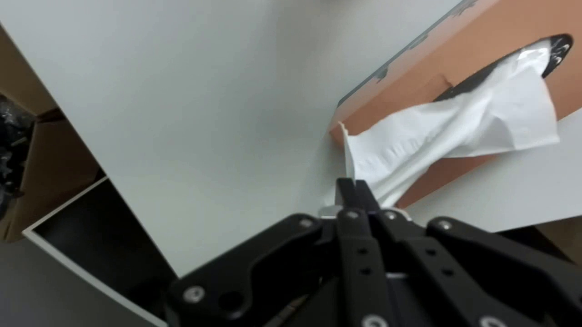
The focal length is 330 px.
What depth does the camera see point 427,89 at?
roughly 29.0 cm
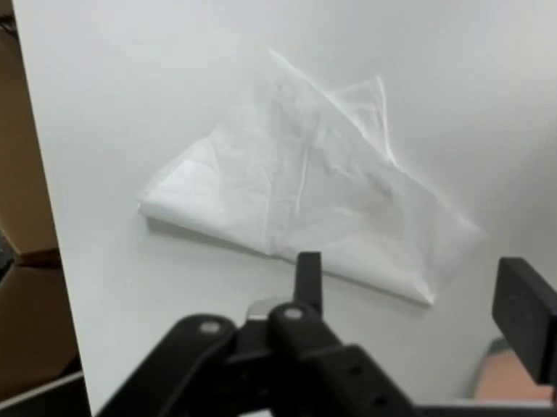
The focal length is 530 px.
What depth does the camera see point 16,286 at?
roughly 94.1 cm
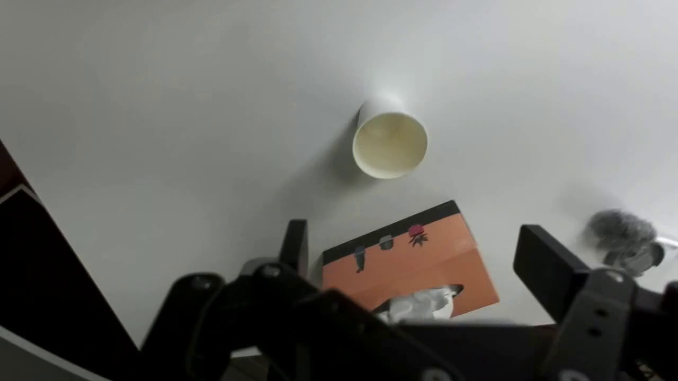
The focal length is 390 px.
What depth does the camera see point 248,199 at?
roughly 61.3 cm
